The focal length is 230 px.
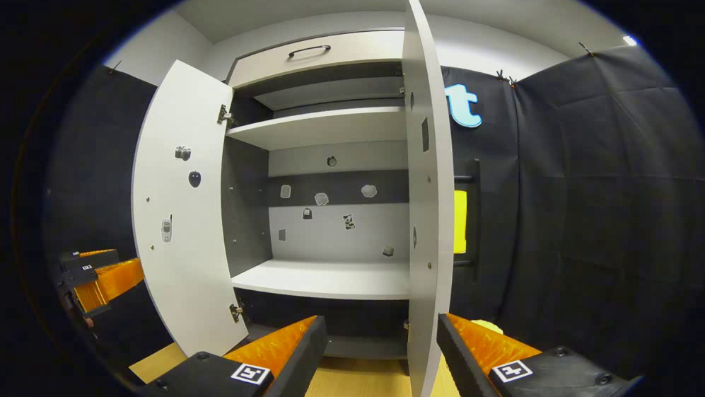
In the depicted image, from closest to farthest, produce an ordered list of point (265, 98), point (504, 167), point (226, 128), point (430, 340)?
point (430, 340), point (226, 128), point (265, 98), point (504, 167)

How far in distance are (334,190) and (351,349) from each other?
0.272 metres

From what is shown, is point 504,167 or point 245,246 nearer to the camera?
point 245,246

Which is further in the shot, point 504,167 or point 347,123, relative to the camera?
point 504,167

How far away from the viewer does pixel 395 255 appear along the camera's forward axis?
34.6 centimetres

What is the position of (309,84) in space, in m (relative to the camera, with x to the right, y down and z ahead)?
(-0.068, -0.190, 0.292)

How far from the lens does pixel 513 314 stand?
0.372 meters

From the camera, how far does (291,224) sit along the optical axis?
1.224 feet

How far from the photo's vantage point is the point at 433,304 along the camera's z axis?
0.090 metres

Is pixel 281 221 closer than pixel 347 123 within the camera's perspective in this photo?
No

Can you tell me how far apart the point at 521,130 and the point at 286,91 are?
53.4 cm

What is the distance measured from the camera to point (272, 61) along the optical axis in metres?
0.242

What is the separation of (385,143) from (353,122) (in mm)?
94

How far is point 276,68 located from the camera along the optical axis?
24.1 cm

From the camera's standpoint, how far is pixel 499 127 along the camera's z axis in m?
0.447

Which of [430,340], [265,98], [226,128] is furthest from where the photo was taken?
[265,98]

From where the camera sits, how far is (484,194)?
1.407ft

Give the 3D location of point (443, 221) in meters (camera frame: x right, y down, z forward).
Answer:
(0.037, 0.010, 0.086)

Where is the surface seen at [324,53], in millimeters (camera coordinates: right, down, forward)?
(-43, -210, 232)

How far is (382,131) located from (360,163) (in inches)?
2.84

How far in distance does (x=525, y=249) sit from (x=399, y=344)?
373mm

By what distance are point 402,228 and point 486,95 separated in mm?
474

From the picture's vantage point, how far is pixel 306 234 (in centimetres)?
36.9
